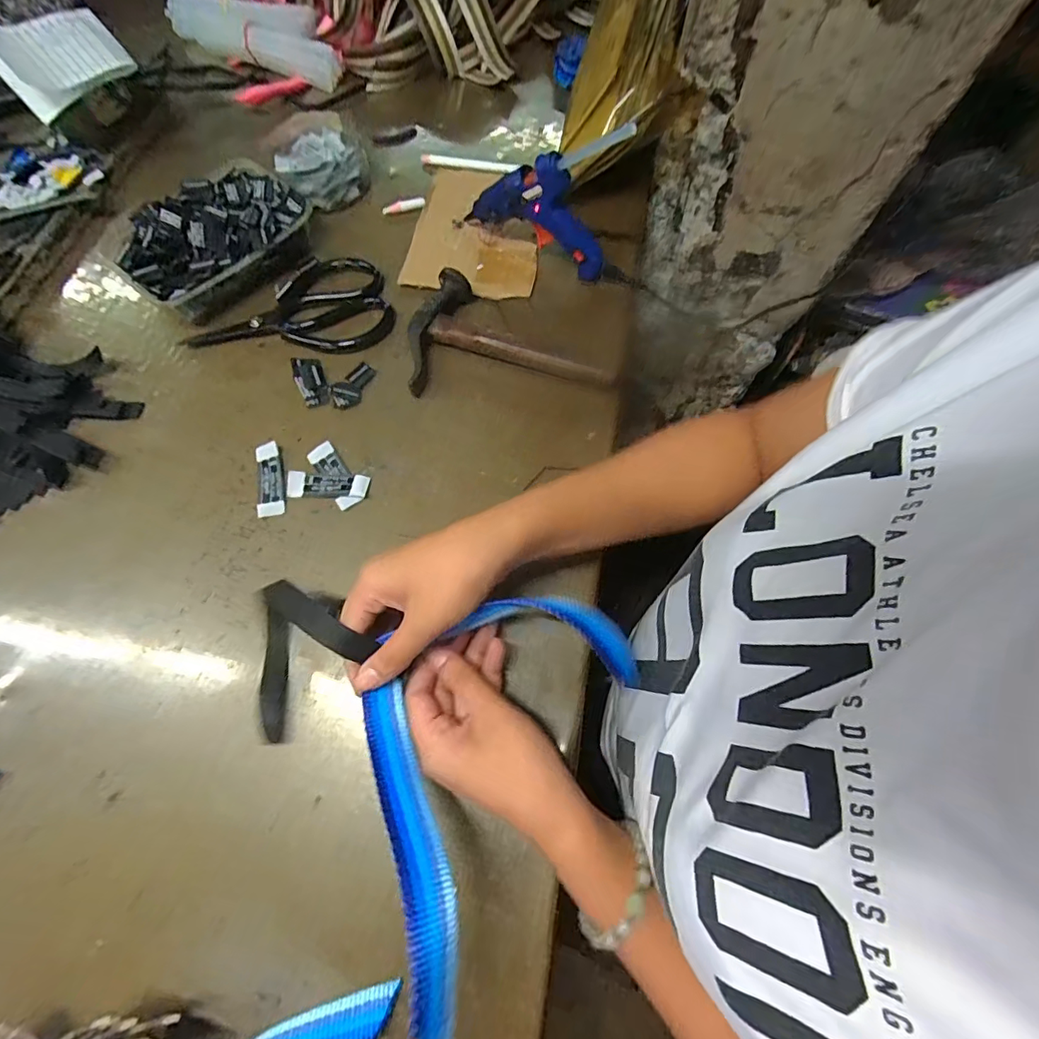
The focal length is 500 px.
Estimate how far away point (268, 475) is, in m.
0.39
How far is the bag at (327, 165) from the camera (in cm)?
51.4
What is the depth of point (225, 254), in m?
0.45
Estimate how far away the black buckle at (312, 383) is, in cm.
42.6
